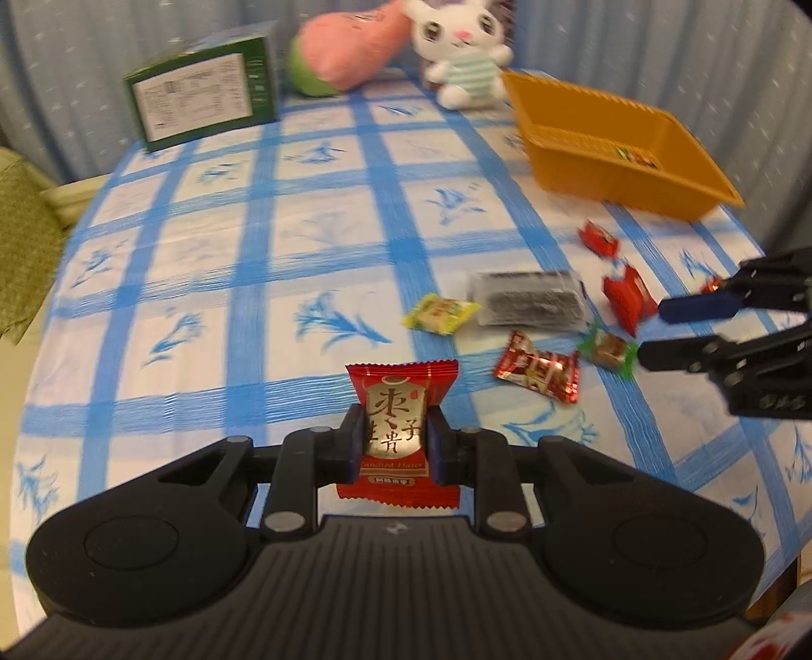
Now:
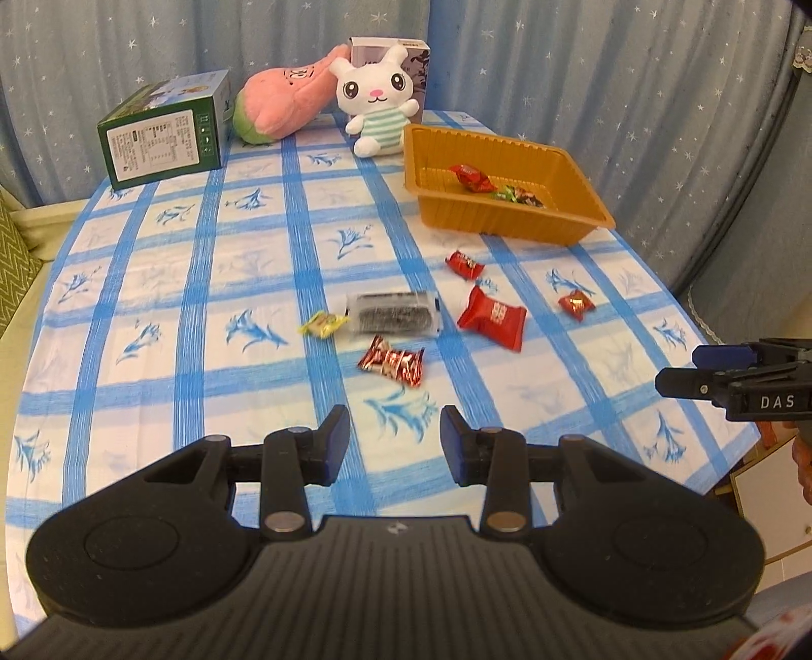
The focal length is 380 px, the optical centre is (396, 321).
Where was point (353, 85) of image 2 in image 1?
[435, 26]
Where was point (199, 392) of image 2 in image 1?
[259, 414]
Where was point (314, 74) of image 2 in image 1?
[384, 17]
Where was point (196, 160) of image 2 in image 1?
[246, 112]
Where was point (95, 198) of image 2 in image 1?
[125, 162]
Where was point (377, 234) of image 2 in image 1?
[486, 195]
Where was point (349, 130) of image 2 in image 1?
[431, 78]
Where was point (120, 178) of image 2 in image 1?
[153, 137]
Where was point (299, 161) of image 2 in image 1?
[373, 112]
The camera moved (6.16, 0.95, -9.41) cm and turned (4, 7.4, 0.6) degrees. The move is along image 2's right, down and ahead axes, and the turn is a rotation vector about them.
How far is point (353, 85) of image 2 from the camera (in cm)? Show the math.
Same point in image 1: (435, 26)
Lens distortion: too large to triangulate
Depth by eye: about 50.8 cm
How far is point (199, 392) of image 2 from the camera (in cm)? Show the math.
Same point in image 1: (259, 414)
Lens distortion: too large to triangulate
Depth by eye: about 28.7 cm
